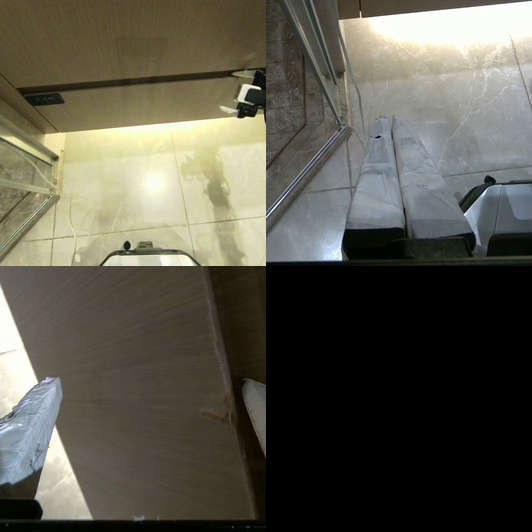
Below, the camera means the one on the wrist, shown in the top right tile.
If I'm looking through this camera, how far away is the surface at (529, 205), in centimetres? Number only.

46.3

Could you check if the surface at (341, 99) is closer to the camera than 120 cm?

yes

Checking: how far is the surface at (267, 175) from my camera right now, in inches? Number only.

24.3

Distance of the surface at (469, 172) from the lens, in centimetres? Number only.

70.6

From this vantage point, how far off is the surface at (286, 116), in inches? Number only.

26.6

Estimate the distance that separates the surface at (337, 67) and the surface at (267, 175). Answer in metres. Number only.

0.362

